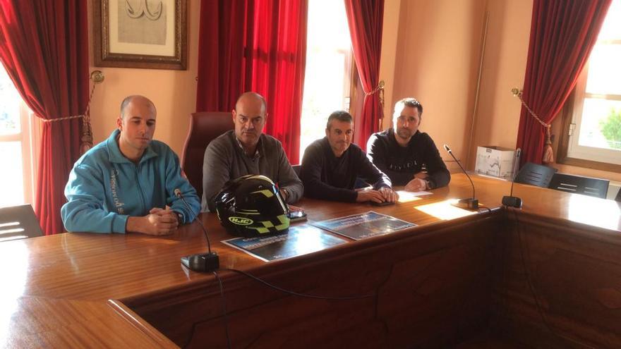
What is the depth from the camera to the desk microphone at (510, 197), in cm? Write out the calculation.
Edge pixels: (517, 148), (516, 208)
Real span parallel to the image plane ≈ 28.0 cm
Apparent span = sqrt((517 - 516)^2 + (208 - 148)^2) = 60 px
Focal length ≈ 500 px
Distance from the camera = focal length * real span / apparent span = 500 * 28.0 / 60 = 233.3 cm
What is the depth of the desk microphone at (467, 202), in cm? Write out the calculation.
Edge pixels: (449, 146), (466, 208)
Real span parallel to the image plane ≈ 29.7 cm
Apparent span = sqrt((466 - 449)^2 + (208 - 146)^2) = 64 px
Distance from the camera = focal length * real span / apparent span = 500 * 29.7 / 64 = 232.0 cm
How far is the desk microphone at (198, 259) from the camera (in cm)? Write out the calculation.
Edge pixels: (175, 189), (215, 272)
Real span parallel to the image plane ≈ 25.2 cm
Apparent span = sqrt((215 - 175)^2 + (272 - 189)^2) = 92 px
Distance from the camera = focal length * real span / apparent span = 500 * 25.2 / 92 = 137.0 cm
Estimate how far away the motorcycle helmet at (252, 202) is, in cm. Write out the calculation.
Edge pixels: (214, 207), (287, 207)
Real span parallel to the image plane ≈ 24.9 cm
Apparent span = 287 - 214 = 73 px
Distance from the camera = focal length * real span / apparent span = 500 * 24.9 / 73 = 170.5 cm
